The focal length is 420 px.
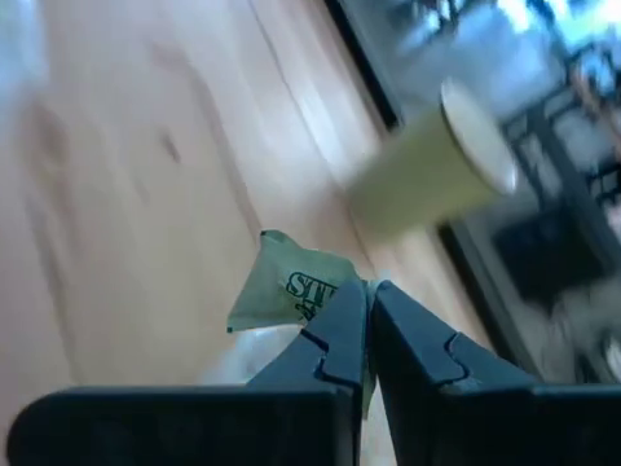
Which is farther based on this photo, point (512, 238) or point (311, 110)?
point (512, 238)

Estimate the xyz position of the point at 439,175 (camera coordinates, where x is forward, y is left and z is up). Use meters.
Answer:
(0.308, -0.096, 0.043)

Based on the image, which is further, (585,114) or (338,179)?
(585,114)

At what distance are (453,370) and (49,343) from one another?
19.0 cm

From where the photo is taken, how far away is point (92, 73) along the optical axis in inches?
10.51

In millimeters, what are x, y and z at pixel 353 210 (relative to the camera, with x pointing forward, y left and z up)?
(373, -39, 20)

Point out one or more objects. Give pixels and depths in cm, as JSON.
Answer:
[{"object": "pale green Stevia packet", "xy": [287, 291], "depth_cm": 11.7}]

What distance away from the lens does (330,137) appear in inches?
15.87

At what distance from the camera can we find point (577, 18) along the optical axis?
9.806 ft

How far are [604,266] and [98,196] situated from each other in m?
2.70

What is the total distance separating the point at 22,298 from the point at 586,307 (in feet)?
11.84

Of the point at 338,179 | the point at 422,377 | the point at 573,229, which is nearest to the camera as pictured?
the point at 422,377

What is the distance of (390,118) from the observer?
0.48m

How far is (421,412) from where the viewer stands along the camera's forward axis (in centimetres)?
6.8

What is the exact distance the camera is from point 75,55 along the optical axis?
0.870ft

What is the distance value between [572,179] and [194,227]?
2.73 m

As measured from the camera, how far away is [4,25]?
0.20m

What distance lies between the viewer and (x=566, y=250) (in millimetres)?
2352
